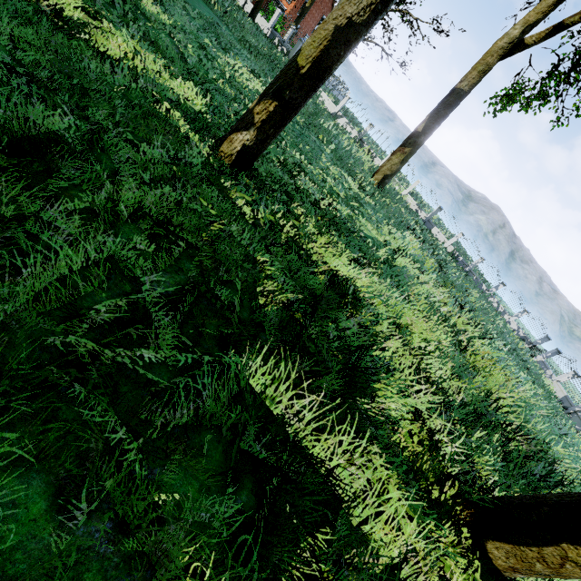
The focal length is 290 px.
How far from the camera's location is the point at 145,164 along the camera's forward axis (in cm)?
424

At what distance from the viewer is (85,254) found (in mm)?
2883

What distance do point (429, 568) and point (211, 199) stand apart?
6.17 m

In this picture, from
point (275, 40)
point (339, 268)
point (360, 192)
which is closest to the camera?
point (339, 268)

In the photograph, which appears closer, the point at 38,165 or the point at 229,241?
the point at 38,165

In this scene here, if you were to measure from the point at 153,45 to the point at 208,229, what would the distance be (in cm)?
622

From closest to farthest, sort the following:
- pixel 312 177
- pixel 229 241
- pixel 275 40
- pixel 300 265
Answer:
1. pixel 229 241
2. pixel 300 265
3. pixel 312 177
4. pixel 275 40

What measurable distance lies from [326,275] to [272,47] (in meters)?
27.4

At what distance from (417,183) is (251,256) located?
1029 inches

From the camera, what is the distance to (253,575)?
2.19 meters

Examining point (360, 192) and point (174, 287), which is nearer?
point (174, 287)

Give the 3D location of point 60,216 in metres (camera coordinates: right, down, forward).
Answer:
(-2.28, -0.73, 2.88)

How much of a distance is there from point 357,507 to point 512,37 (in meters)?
21.7

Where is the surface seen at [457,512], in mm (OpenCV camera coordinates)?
(2554, 3385, 4430)

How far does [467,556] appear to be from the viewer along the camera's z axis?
13.5ft

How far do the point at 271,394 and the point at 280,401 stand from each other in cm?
15

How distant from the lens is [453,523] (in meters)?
4.43

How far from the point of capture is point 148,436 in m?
2.41

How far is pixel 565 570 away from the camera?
12.3ft

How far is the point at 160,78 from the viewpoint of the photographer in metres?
6.27

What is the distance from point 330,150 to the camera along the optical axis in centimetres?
1616

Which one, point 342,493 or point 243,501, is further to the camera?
point 342,493

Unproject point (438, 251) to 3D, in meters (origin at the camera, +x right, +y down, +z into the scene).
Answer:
(10.93, -2.86, 21.53)
